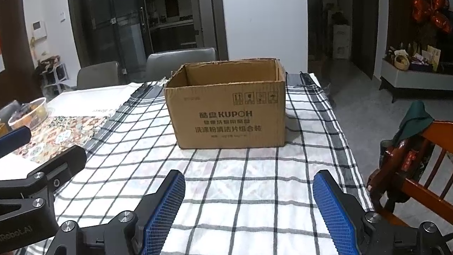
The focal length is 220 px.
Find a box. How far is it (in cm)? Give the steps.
Pixel: (227, 104)
Opposite edges: (167, 107), (284, 102)
Apparent span = √((284 - 167)² + (107 - 102)²) = 117 px
Physical span ≈ 22.9 cm
Depth = focal length × physical span / apparent span = 220 × 22.9 / 117 = 43.1 cm
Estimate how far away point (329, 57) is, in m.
3.457
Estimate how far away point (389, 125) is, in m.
1.679
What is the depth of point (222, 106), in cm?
40.8
